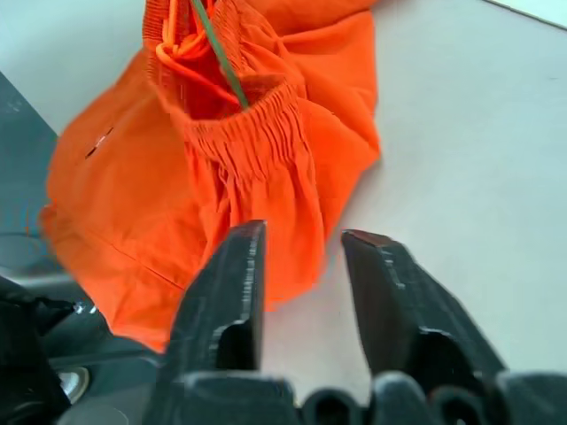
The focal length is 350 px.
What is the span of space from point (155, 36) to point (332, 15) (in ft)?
0.523

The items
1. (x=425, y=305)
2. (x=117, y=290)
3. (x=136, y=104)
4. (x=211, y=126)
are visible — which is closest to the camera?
(x=425, y=305)

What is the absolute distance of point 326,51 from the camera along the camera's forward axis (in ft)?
0.834

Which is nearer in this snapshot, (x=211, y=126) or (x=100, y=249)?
(x=211, y=126)

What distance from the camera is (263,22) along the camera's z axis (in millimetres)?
211

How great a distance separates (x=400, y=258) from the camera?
0.073 metres

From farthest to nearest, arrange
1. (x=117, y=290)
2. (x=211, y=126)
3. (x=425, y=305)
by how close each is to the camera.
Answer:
(x=117, y=290) → (x=211, y=126) → (x=425, y=305)

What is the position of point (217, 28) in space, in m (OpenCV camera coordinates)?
(-0.030, -0.090, 0.170)

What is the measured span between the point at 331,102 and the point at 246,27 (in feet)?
0.223

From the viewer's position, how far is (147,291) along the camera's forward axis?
0.193 m

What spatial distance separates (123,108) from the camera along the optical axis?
0.916 ft

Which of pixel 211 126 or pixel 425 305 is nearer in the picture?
pixel 425 305

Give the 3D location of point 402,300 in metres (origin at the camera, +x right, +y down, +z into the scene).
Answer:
(0.023, 0.017, 0.065)

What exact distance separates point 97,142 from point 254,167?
7.70 inches

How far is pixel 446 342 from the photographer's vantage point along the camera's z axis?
61mm

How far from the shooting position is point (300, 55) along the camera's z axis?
238 mm

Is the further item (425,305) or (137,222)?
(137,222)

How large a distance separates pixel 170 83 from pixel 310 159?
0.253ft

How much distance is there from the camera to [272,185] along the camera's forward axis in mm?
150

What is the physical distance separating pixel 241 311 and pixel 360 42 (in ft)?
0.911

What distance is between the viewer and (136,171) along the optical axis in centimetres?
23.3

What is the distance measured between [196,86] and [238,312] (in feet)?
0.459

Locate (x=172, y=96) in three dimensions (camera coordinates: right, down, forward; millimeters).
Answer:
(-50, -55, 165)
